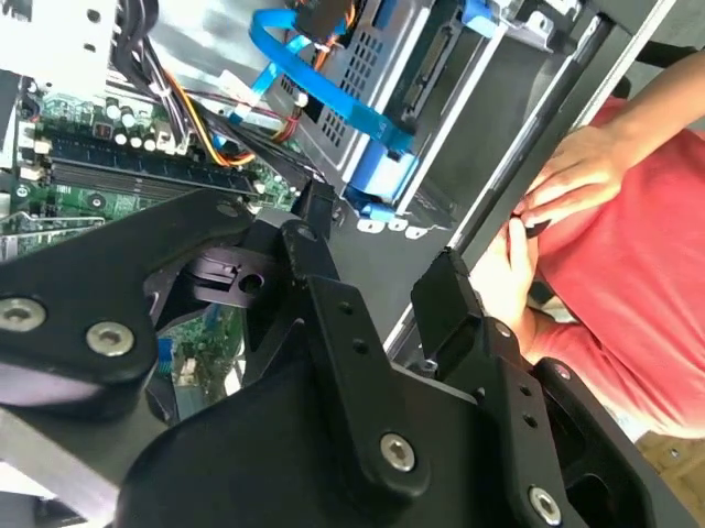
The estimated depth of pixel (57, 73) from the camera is 5 in.
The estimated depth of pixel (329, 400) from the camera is 3 in.
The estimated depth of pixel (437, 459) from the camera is 3 in.
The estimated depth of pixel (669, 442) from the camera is 108 in.
